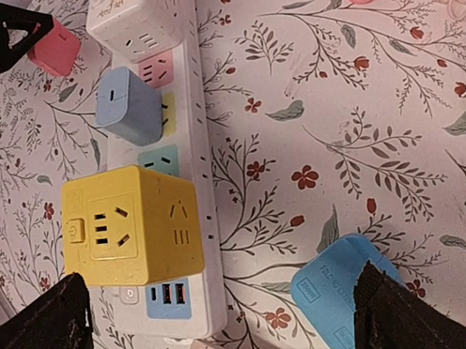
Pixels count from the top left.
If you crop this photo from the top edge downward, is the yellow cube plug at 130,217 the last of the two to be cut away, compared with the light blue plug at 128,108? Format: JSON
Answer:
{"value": "yes"}
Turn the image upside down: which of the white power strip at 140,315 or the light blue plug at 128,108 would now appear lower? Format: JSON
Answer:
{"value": "the light blue plug"}
